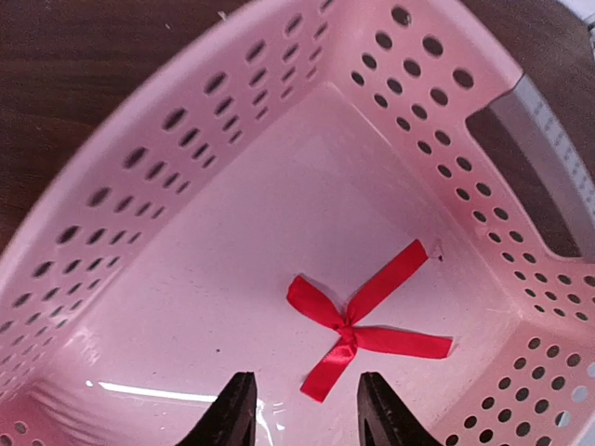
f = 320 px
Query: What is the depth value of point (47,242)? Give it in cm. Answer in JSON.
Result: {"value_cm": 6.7}
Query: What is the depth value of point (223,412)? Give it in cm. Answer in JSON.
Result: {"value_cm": 6.8}
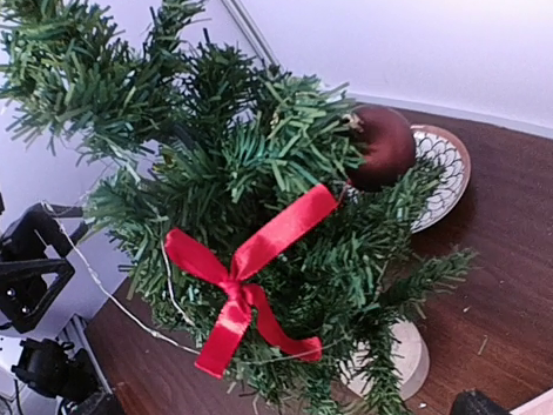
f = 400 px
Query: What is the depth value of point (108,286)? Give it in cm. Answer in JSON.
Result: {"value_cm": 78.1}
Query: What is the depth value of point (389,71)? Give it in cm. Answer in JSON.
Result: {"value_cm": 67.7}
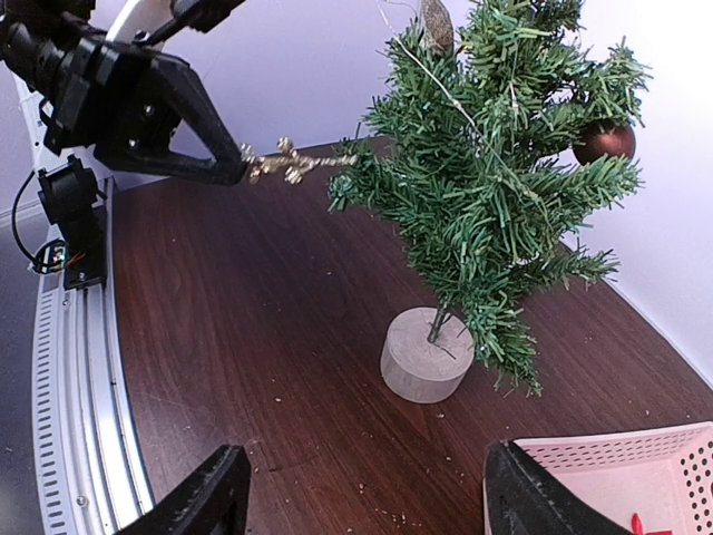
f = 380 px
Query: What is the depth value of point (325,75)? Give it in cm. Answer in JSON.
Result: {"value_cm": 75.1}
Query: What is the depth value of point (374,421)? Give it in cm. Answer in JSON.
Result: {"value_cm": 35.7}
